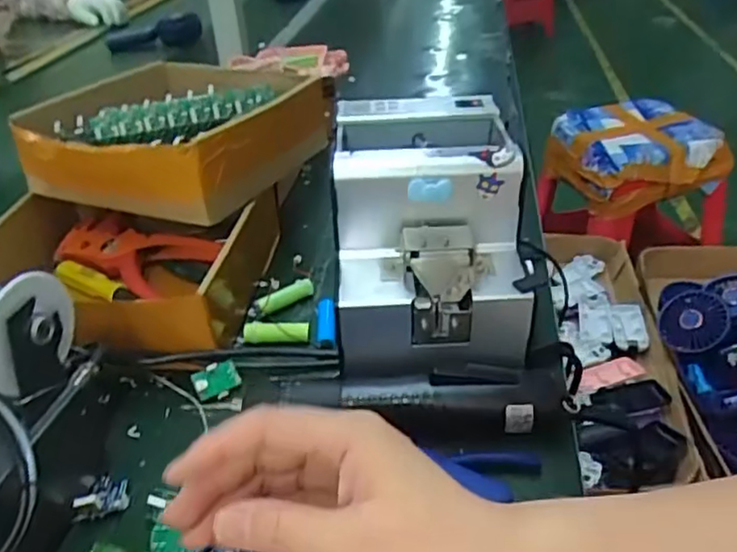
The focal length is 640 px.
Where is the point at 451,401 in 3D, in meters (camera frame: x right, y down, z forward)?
(0.052, 0.078, 0.401)

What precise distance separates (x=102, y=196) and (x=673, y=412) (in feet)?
2.223

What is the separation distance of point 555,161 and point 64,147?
1.136 meters

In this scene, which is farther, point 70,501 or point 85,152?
point 85,152

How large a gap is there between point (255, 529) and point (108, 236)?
388mm

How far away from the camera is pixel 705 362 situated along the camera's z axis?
79.0 cm

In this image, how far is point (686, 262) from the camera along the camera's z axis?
102.1 cm

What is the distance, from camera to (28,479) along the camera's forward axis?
1.027 ft

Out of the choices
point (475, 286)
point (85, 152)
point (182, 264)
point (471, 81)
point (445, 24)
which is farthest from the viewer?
point (445, 24)

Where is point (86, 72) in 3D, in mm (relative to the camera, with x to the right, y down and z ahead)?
(-529, -383, 1207)

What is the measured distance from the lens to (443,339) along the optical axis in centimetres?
41.4

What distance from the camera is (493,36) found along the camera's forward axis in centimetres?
115.5

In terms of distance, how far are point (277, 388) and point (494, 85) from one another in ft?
2.458

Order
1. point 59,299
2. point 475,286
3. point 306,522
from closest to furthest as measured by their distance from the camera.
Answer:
point 306,522, point 59,299, point 475,286

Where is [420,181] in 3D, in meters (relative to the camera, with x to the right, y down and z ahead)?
(0.033, -0.060, 0.408)

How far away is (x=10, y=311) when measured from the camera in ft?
1.056

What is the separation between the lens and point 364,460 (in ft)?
0.887

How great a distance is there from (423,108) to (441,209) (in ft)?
0.316

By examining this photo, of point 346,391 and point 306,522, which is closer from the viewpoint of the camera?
point 306,522

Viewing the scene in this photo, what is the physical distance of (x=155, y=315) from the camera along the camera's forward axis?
17.34 inches

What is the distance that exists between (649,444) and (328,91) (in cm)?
56.7

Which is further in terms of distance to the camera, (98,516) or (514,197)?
(514,197)

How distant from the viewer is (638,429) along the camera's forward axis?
76.9 cm
